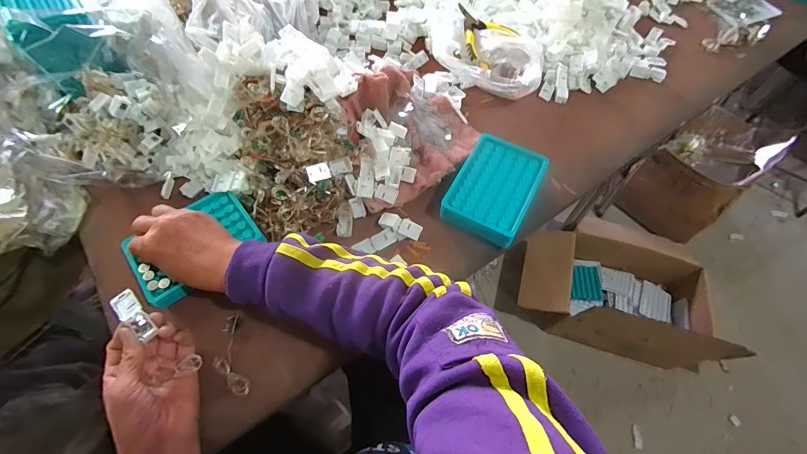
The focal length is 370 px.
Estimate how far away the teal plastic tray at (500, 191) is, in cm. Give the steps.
Edge pixels: (514, 144), (470, 234)
Actual size ≈ 13.1 cm
Size in the image = √((514 - 470)² + (234 - 144)²) = 100 px
Depth = focal length · actual size / size in the image = 370 · 13.1 / 100 = 48.5 cm
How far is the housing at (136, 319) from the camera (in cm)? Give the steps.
Edge pixels: (117, 294), (149, 340)
Actual size ≈ 5.2 cm
Size in the image = √((149 - 117)² + (340 - 294)²) = 56 px
Depth = focal length · actual size / size in the image = 370 · 5.2 / 56 = 34.4 cm
